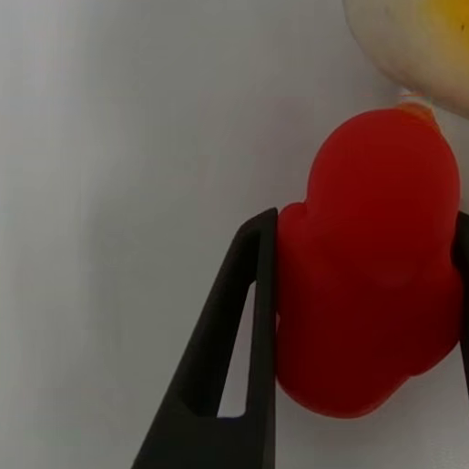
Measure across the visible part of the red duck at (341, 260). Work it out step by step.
Actual span ≈ 3.0 cm
Endpoints: (278, 260), (453, 260)
Apparent span = 453 - 278 = 175 px
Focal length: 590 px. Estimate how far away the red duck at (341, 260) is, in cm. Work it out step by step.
Depth = focal length · actual span / apparent span = 590 · 3.0 / 175 = 10.1 cm
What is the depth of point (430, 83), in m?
0.108
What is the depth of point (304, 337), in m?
0.102
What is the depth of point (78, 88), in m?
0.141
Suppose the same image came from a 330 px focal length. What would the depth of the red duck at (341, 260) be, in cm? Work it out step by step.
Depth = focal length · actual span / apparent span = 330 · 3.0 / 175 = 5.7 cm
